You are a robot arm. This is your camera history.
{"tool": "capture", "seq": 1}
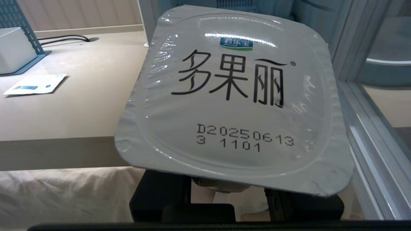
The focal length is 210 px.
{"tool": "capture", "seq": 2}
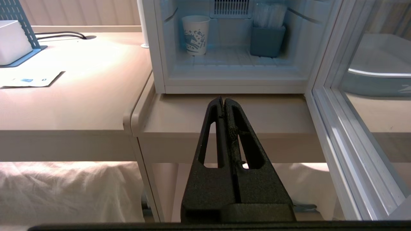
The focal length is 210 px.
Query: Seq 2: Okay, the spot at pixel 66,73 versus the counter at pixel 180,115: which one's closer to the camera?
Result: the counter at pixel 180,115
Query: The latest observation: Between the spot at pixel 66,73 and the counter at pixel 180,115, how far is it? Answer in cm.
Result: 40.5 cm
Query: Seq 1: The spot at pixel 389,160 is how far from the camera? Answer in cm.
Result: 23.7 cm
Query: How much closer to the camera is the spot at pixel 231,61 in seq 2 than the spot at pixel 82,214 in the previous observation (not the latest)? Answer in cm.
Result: 19.1 cm
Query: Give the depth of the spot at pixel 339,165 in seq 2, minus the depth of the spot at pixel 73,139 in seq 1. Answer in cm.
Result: -11.3 cm
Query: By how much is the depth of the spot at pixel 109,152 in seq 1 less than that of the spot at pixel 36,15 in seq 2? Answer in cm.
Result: 48.9 cm
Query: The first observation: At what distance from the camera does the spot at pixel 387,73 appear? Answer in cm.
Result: 46.1 cm
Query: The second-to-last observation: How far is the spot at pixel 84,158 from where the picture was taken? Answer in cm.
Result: 43.3 cm
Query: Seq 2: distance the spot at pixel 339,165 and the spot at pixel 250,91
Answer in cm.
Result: 25.0 cm
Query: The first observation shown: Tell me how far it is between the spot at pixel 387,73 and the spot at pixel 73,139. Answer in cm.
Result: 67.4 cm
